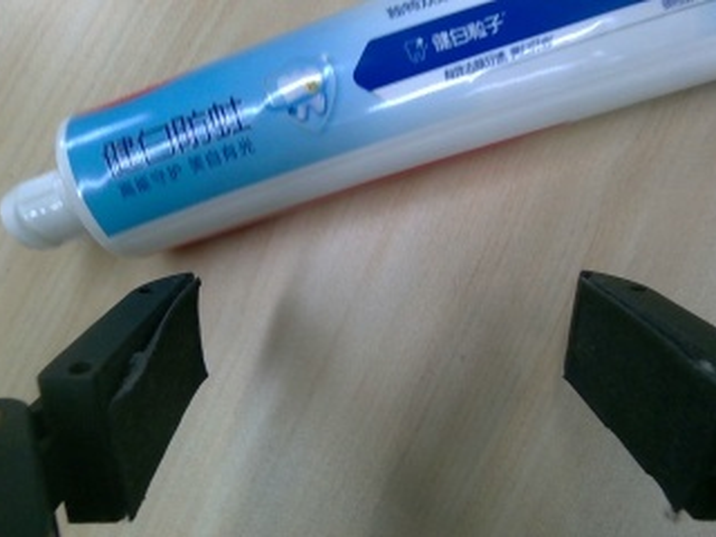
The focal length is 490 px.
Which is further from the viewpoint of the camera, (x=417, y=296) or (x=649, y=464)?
(x=417, y=296)

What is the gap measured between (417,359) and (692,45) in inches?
3.75

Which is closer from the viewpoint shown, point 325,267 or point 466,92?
point 466,92

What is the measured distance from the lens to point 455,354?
12.8cm

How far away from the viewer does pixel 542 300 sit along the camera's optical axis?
4.99 inches

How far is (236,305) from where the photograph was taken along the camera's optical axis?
0.137m

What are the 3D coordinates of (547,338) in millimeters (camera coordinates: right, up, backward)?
(48, -18, -126)

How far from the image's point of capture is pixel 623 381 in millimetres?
82

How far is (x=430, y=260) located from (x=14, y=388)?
131mm

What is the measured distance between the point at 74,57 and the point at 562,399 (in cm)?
17.8

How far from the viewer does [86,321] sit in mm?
143

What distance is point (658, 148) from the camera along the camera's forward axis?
0.416 feet

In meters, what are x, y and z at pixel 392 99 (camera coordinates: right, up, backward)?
(0.007, 0.036, -0.105)

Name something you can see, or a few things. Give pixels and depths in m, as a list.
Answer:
- tube [401, 101]: 0.105 m

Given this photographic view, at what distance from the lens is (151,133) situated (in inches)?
4.14

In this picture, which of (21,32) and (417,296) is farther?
(21,32)

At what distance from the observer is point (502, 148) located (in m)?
0.132

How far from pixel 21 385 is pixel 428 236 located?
13.0 cm
